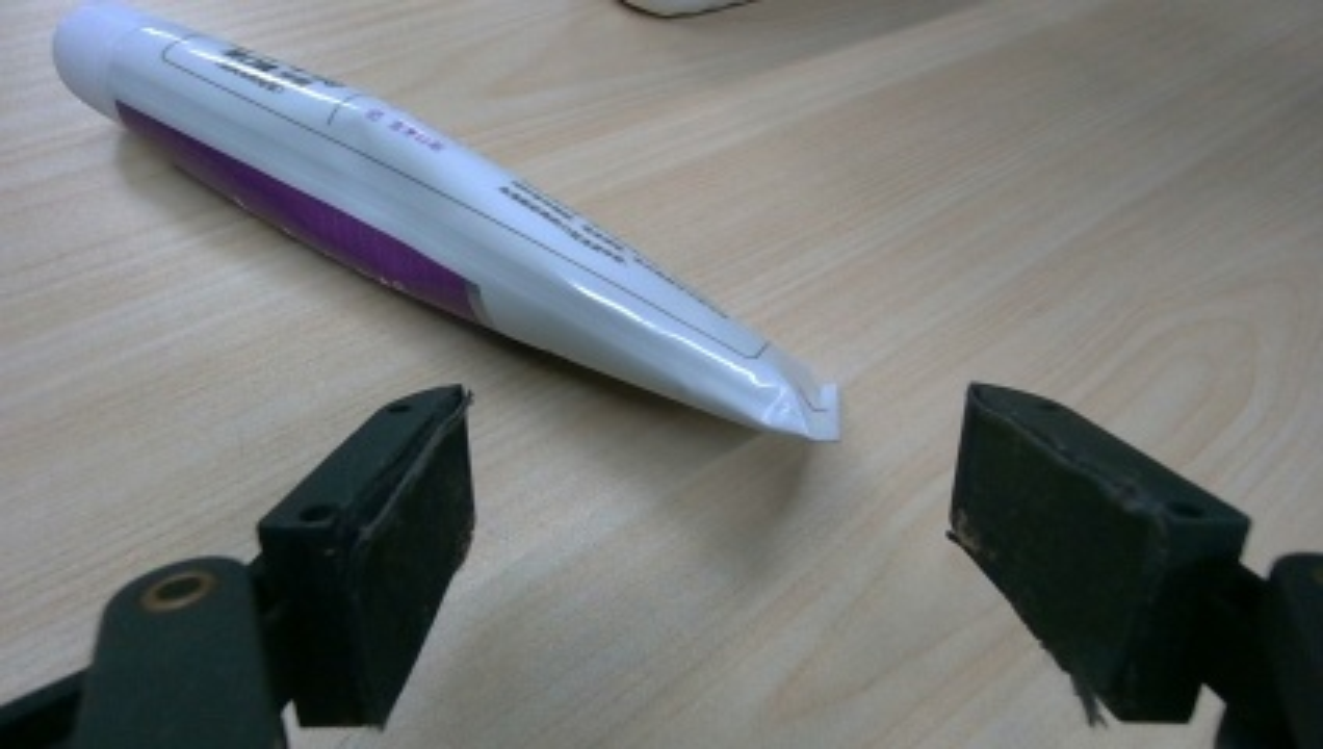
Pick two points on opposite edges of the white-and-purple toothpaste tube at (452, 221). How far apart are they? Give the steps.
Real size: about 3.3 cm
Opposite edges: (414, 294), (486, 159)
Apparent size = sqrt((486 - 414)^2 + (294 - 159)^2) = 153 px
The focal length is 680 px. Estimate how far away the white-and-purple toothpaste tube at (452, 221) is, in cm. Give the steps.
Distance = focal length * real size / apparent size = 680 * 3.3 / 153 = 14.7 cm
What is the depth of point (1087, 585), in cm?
7.3
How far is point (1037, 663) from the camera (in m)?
0.129
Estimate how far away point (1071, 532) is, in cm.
7.5
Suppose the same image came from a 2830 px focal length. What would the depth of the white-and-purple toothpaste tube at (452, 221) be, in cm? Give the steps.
Distance = focal length * real size / apparent size = 2830 * 3.3 / 153 = 61.0 cm
